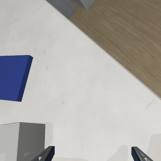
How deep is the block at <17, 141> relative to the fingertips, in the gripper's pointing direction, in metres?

The block at <17, 141>: 0.018 metres.

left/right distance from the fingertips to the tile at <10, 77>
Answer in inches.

From here, 5.1 inches left.

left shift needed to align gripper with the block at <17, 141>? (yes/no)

Yes

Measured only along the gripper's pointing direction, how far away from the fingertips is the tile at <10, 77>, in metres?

Around 0.106 metres forward.

